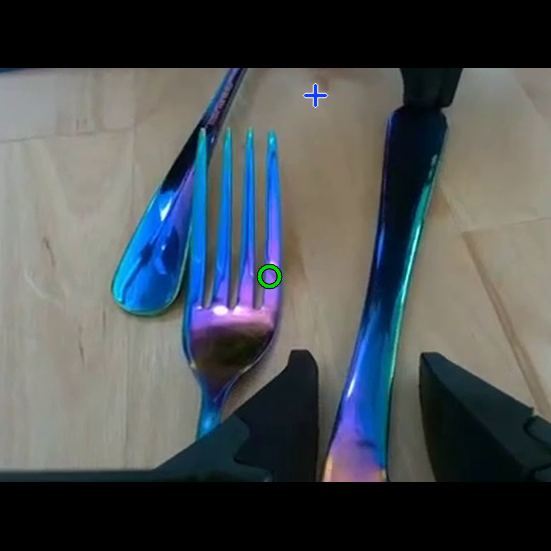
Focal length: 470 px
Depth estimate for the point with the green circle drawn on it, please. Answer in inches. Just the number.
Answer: 5.1
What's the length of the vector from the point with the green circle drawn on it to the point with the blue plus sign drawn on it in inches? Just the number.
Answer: 3.5
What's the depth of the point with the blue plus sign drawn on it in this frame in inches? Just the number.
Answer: 7.1
